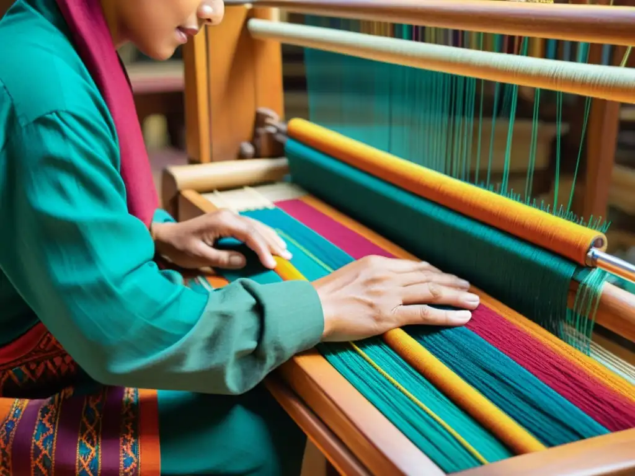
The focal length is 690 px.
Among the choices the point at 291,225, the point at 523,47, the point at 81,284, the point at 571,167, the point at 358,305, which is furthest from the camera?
the point at 571,167

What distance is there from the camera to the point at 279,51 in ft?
5.79

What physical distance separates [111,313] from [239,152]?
1.07 m

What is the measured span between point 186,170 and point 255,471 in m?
0.86

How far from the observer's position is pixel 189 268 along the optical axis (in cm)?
122

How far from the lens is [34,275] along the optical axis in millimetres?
769

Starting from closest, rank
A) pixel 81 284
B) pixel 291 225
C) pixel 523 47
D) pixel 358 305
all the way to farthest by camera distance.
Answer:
pixel 81 284
pixel 358 305
pixel 523 47
pixel 291 225

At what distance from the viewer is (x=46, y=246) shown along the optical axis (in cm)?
74

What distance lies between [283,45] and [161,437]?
4.27ft

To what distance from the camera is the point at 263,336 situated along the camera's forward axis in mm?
807

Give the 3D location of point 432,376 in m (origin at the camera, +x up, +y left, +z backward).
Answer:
(-0.16, -0.14, -0.81)

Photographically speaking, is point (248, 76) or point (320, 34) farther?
point (248, 76)

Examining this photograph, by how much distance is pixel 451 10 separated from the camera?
100cm

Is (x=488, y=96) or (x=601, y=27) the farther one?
(x=488, y=96)

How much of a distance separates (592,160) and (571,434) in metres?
1.01

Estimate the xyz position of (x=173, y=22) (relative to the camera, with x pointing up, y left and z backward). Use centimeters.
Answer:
(28, 19, -89)

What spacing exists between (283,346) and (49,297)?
10.6 inches

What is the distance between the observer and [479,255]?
103 cm

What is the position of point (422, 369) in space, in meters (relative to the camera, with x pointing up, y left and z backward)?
(-0.16, -0.13, -0.83)

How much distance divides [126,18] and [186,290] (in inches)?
14.4

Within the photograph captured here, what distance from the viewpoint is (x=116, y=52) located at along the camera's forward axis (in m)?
0.91

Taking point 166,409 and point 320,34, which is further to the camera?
point 320,34

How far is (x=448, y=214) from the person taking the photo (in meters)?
1.09
